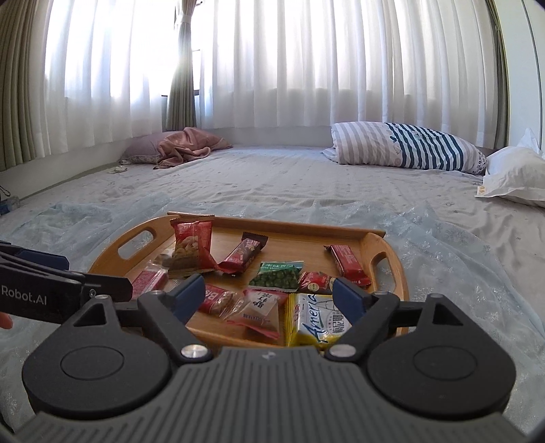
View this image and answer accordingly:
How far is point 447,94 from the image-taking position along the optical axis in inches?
47.86

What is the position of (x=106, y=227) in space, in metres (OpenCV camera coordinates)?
(-0.306, 0.018, 0.404)

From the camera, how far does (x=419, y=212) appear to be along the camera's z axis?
0.41 meters

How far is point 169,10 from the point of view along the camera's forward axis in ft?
4.29

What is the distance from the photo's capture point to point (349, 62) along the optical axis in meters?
1.35

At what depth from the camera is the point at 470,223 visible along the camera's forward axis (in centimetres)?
45.1

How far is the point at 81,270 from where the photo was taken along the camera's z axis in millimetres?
286

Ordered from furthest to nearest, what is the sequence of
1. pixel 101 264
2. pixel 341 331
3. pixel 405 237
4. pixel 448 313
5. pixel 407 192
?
pixel 407 192 → pixel 405 237 → pixel 101 264 → pixel 341 331 → pixel 448 313

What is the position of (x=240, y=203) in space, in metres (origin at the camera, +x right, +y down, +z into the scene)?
(-0.066, -0.031, 0.558)

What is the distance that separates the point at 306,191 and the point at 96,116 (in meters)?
1.12

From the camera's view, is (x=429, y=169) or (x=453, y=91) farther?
(x=453, y=91)

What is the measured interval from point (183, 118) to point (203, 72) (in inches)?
15.21

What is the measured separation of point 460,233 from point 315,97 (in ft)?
4.66

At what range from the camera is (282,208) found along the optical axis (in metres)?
0.52

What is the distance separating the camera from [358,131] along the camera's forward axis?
3.771 feet

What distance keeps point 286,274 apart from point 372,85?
155.4 cm

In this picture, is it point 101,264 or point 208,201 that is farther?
point 208,201

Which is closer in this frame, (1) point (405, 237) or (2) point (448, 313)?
(2) point (448, 313)

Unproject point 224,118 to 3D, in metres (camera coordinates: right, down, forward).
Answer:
(-0.330, -0.708, 1.694)

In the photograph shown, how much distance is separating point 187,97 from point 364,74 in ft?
3.90

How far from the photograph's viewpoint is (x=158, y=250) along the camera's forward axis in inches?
13.74

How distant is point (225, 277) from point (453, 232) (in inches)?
14.11

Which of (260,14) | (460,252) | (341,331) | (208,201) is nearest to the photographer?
(341,331)
